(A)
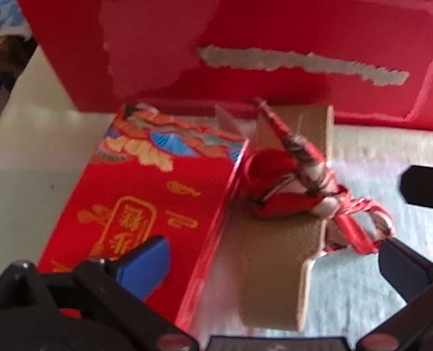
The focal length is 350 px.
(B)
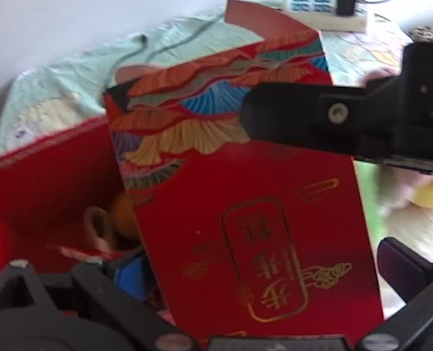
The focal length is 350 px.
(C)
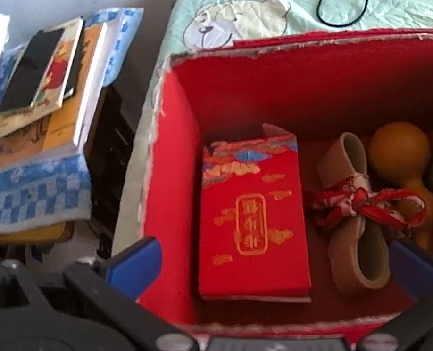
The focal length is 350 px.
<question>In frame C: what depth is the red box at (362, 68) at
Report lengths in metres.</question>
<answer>0.245 meters</answer>
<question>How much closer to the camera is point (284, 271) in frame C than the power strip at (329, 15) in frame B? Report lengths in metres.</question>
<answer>0.329 meters</answer>
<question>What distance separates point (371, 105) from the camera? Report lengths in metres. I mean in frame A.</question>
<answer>0.208 meters</answer>
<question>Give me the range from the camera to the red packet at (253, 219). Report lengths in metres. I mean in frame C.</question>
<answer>0.261 meters</answer>
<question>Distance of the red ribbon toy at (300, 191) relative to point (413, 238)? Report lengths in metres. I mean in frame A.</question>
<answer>0.089 meters</answer>
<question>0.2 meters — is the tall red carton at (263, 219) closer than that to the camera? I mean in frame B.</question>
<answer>yes</answer>
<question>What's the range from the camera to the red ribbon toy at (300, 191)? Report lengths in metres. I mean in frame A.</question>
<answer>0.170 meters</answer>
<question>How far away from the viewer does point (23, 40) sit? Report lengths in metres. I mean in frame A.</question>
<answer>0.371 meters</answer>
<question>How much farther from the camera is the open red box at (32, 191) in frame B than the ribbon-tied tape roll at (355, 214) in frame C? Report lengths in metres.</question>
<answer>0.103 meters</answer>
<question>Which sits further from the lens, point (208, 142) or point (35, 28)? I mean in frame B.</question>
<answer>point (35, 28)</answer>
